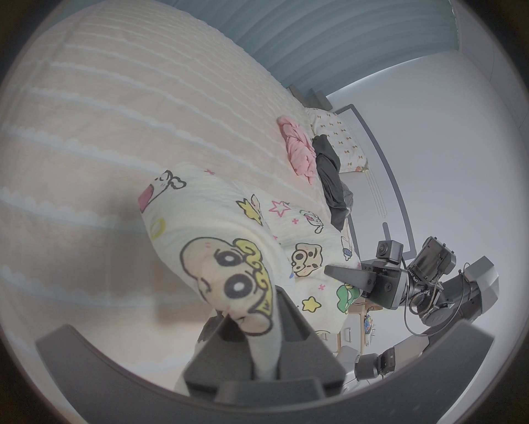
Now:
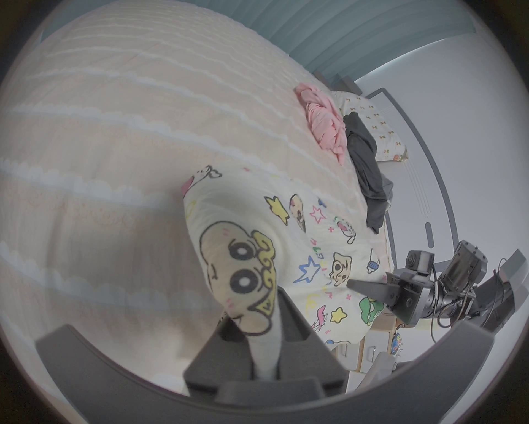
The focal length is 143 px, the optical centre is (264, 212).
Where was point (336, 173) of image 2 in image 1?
[307, 193]
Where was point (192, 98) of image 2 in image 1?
[220, 154]
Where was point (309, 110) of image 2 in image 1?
[289, 143]
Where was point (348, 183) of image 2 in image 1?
[316, 199]
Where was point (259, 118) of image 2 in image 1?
[259, 163]
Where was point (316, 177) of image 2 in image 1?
[294, 200]
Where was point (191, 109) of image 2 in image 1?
[222, 164]
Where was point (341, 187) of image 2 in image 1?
[311, 203]
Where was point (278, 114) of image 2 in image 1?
[269, 154]
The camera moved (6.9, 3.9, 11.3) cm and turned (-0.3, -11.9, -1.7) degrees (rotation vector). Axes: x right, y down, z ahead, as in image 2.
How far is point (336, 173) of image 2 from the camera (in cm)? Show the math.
In image 1: (307, 193)
Lens distortion: too large to triangulate
Estimated depth ≈ 35.1 cm
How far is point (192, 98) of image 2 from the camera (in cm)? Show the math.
In image 1: (220, 154)
Lens distortion: too large to triangulate
Estimated depth ≈ 14.3 cm
